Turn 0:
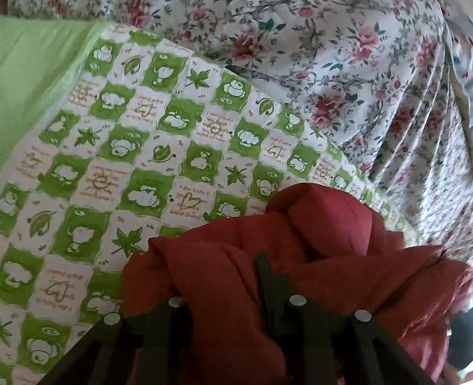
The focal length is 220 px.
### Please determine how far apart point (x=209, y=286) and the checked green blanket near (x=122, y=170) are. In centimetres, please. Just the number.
14.3

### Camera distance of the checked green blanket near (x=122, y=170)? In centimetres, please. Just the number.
17.7

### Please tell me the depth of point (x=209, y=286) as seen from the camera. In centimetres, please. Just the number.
8.4

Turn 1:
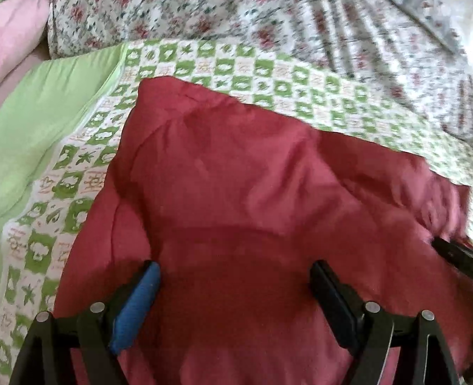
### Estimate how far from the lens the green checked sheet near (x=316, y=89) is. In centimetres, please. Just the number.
40.4

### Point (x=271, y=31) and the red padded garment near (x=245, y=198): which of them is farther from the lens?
point (x=271, y=31)

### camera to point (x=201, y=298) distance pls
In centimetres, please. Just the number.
9.5

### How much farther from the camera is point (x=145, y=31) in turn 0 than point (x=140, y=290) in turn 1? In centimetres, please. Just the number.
10.7

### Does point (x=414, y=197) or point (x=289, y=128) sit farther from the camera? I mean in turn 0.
point (x=414, y=197)

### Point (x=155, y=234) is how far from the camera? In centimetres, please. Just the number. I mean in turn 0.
16.8

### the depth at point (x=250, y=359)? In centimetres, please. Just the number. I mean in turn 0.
6.0

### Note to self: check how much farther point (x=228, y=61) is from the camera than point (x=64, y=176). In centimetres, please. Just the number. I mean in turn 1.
17.2

